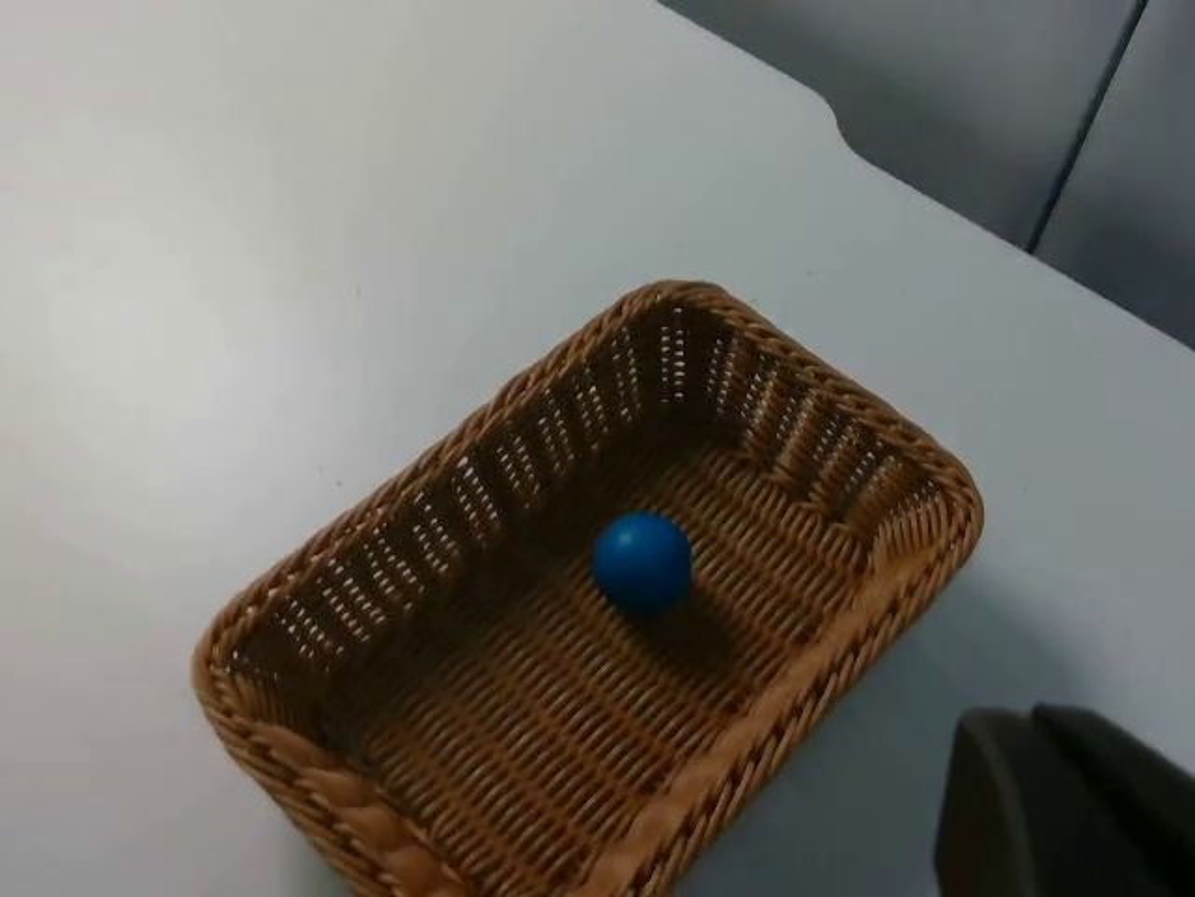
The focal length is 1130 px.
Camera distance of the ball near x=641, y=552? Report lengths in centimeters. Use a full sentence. From the viewpoint of this photo, the ball near x=641, y=552 is 48.4 centimeters away.
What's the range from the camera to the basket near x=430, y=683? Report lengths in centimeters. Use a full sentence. The basket near x=430, y=683 lies at roughly 49.2 centimeters from the camera.
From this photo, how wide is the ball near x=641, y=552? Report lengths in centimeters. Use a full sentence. The real-world width of the ball near x=641, y=552 is close to 4.3 centimeters.
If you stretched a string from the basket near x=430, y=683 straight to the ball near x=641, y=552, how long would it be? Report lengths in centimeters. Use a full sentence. The estimated distance from the ball near x=641, y=552 to the basket near x=430, y=683 is 10.8 centimeters.
